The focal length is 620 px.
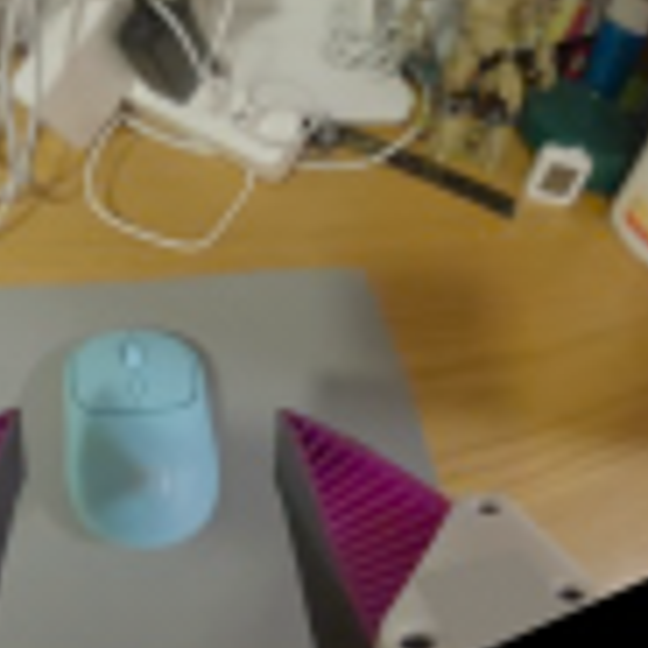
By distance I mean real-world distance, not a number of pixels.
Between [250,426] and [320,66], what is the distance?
30.2 cm

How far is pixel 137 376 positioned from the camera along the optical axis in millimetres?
266

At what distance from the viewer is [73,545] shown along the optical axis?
0.243 metres

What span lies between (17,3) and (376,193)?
0.319 meters

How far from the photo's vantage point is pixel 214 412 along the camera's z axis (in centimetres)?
29.7

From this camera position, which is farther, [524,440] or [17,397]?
[524,440]

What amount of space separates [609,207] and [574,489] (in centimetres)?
25.2

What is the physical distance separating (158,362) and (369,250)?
0.538 feet

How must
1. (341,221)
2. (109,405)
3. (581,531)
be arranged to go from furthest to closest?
(341,221), (581,531), (109,405)

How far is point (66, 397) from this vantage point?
0.263 meters

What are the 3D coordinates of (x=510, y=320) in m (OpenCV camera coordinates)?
(0.119, 0.003, 0.377)

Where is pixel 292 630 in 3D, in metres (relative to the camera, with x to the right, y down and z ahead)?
(-0.004, 0.136, 0.247)

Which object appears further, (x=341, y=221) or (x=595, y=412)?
(x=341, y=221)

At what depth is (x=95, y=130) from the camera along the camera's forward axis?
1.221ft

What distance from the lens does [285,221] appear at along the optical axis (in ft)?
1.253

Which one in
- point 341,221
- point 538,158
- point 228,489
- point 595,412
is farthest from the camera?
point 538,158

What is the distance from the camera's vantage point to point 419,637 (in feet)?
0.297

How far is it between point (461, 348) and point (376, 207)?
115mm

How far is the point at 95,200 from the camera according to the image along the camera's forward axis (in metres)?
0.351

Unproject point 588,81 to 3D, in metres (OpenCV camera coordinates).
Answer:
(0.272, -0.210, 0.528)

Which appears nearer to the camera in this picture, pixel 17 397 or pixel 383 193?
pixel 17 397

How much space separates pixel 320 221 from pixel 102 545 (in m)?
0.235

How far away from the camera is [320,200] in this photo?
400mm
